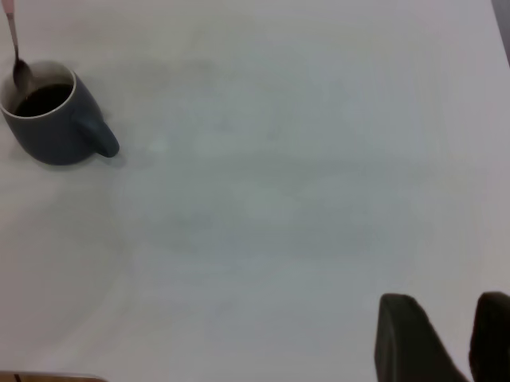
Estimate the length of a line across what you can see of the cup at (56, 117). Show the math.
Real span ≈ 9.2 cm
Edges: (17, 139), (92, 98)
Apparent span = √((92 - 17)² + (139 - 98)²) = 85 px
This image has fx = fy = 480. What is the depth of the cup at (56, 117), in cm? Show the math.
Depth = focal length · real span / apparent span = 480 · 9.2 / 85 = 52.0 cm
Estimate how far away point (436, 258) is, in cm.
51.0
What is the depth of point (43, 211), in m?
0.540
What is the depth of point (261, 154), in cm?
57.5
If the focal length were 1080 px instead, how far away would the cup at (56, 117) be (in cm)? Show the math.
Depth = focal length · real span / apparent span = 1080 · 9.2 / 85 = 116.9 cm
